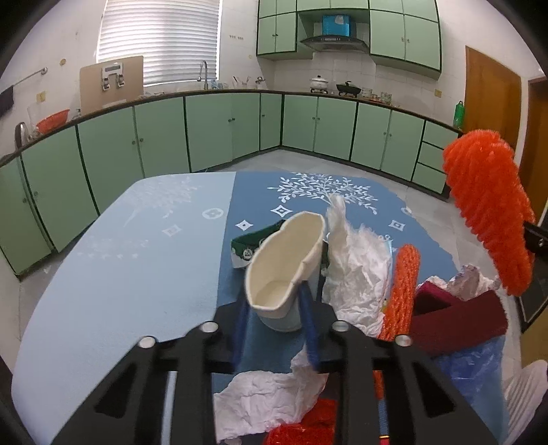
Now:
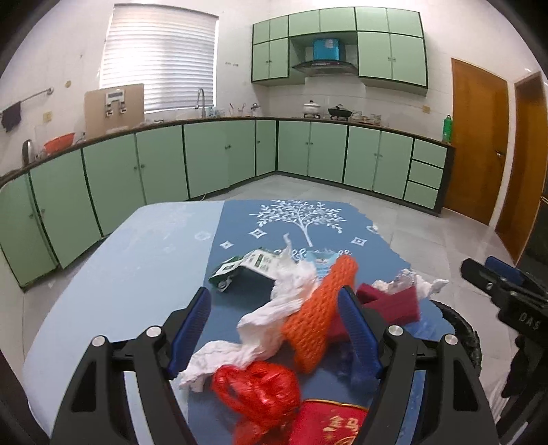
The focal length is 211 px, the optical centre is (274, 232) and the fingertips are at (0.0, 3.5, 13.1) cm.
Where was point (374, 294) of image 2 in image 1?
[443, 297]
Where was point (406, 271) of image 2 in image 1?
[471, 266]
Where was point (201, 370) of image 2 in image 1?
[240, 423]
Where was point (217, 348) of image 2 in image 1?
[257, 388]
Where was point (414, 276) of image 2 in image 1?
[478, 272]
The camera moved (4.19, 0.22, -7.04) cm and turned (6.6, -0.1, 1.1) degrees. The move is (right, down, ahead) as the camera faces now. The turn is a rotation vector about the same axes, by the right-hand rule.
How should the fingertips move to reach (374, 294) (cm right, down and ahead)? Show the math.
Same point in image 1: (443, 297)
Lens distortion: too large to triangulate
Estimated depth ≈ 19.8 cm
Right of the camera ≈ 10.7 cm
Down from the camera ≈ 6.5 cm
From the fingertips = (right, down, depth) - fingertips = (10.7, 6.5, 19.8) - (0.0, 3.5, 13.1) = (10.7, 3.0, 6.7) cm
Is that point where the fingertips would close? no
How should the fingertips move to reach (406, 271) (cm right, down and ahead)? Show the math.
Same point in image 1: (471, 266)
Lens distortion: too large to triangulate
Estimated depth ≈ 18.6 cm
Right of the camera ≈ 13.8 cm
Down from the camera ≈ 4.1 cm
From the fingertips = (right, down, depth) - fingertips = (13.8, 4.1, 18.6) - (0.0, 3.5, 13.1) = (13.8, 0.6, 5.5) cm
Is that point where the fingertips would close? no
